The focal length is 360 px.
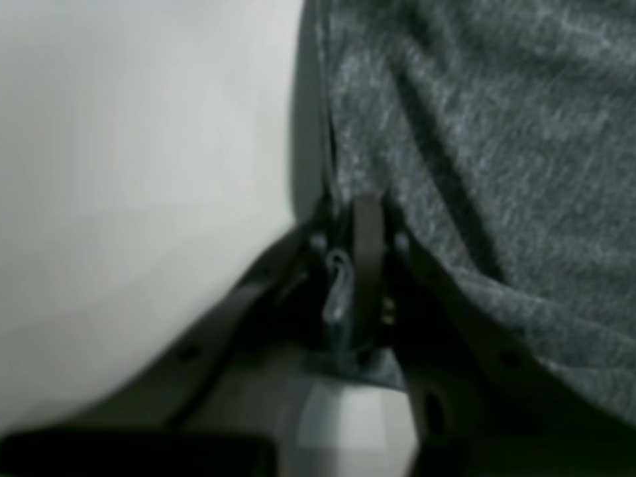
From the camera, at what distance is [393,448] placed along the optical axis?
0.439 ft

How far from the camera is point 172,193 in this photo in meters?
0.106

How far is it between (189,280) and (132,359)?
0.028 m

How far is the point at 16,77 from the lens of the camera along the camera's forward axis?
3.67 inches

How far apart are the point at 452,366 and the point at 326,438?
79mm

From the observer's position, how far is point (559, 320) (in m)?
0.130

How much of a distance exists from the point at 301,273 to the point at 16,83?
0.084 m

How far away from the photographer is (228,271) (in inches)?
4.42

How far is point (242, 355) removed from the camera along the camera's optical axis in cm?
6.8

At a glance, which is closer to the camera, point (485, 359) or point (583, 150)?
point (485, 359)

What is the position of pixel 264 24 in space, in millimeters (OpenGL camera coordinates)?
(-15, 61, -105)

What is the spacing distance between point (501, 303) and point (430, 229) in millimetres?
39

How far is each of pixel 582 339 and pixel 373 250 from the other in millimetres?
104

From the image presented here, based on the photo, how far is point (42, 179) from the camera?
99 millimetres

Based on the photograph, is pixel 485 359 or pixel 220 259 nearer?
pixel 485 359

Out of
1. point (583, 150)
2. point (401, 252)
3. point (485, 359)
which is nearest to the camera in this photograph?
point (485, 359)

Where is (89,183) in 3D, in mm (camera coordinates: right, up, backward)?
(-61, 15, -101)

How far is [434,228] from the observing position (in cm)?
12.1

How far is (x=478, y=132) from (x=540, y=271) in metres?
0.057

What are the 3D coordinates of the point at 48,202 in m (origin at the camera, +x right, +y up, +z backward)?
(-0.070, 0.009, -0.100)

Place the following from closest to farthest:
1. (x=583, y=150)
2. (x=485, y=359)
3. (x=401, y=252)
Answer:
(x=485, y=359), (x=401, y=252), (x=583, y=150)

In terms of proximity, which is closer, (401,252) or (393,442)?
(401,252)

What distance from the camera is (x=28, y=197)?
9.8 centimetres
